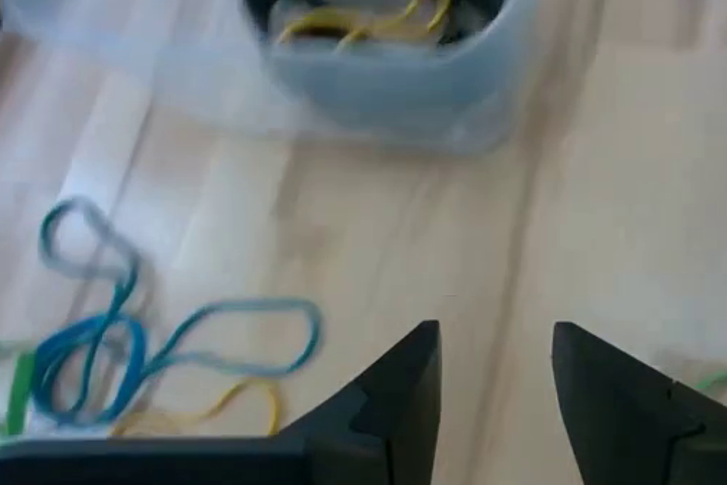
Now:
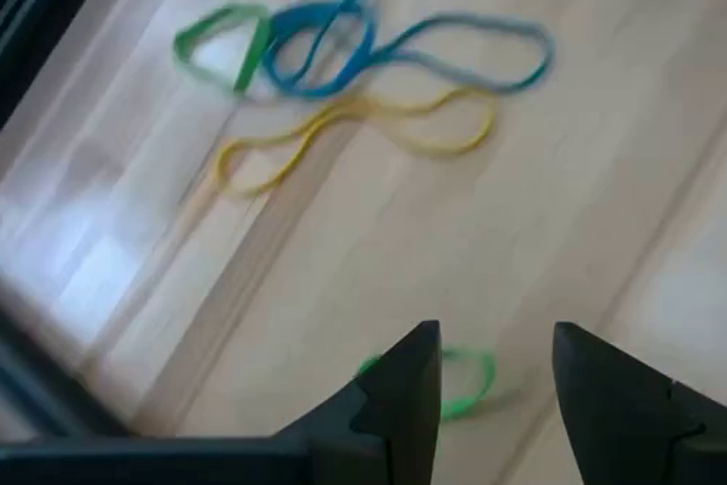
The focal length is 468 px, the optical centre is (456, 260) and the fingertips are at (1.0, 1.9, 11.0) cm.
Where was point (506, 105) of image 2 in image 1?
[286, 384]
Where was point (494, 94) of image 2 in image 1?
[273, 379]
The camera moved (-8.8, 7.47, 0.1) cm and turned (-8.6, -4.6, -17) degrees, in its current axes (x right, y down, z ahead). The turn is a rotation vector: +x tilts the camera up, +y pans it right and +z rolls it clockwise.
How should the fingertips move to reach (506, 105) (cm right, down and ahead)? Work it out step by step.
Same point in image 1: (286, 384)
Lens distortion: small
With the camera's turn undone = (286, 384) rotated by (8.6, 4.6, 17) degrees = (313, 263)
Parallax in x = 313 - 506 = -193 px
Pixels from centre = 313 - 456 = -143 px
Depth = (focal length * move right - pixels from centre * move ahead) / parallax = (468 * (-8.8) - (-143) * 0.1) / (-193) = (-4118.4 - (-14.3)) / (-193) = -4104.1 / (-193) = 21.3 cm
Right of the camera = (x - centre x) * depth / focal length = (506 - 456) * 21.3 / 468 = 2.3 cm
Down from the camera = (y - centre y) * depth / focal length = (105 - 260) * 21.3 / 468 = -7.1 cm
Offset = (right, down, depth) - fingertips = (2.3, -7.1, 21.3) - (1.0, 1.9, 11.0) = (1.3, -9.0, 10.3) cm
Between the fingers? no
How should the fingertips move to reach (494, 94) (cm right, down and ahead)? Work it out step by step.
Same point in image 1: (273, 379)
Lens distortion: small
With the camera's turn undone = (273, 379) rotated by (8.6, 4.6, 17) degrees = (302, 255)
Parallax in x = 302 - 494 = -192 px
Pixels from centre = 302 - 456 = -154 px
Depth = (focal length * move right - pixels from centre * move ahead) / parallax = (468 * (-8.8) - (-154) * 0.1) / (-192) = (-4118.4 - (-15.4)) / (-192) = -4103 / (-192) = 21.4 cm
Right of the camera = (x - centre x) * depth / focal length = (494 - 456) * 21.4 / 468 = 1.7 cm
Down from the camera = (y - centre y) * depth / focal length = (94 - 260) * 21.4 / 468 = -7.6 cm
Offset = (right, down, depth) - fingertips = (1.7, -7.6, 21.4) - (1.0, 1.9, 11.0) = (0.7, -9.5, 10.4) cm
Between the fingers? no
